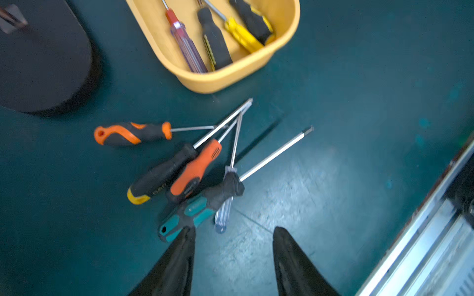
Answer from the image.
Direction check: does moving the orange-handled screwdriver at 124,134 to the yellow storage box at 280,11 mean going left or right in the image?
right
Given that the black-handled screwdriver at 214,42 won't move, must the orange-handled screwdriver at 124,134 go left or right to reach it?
right
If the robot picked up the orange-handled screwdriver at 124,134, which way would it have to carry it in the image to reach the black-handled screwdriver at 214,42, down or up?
up
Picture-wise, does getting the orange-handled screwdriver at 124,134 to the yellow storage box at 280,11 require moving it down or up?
up
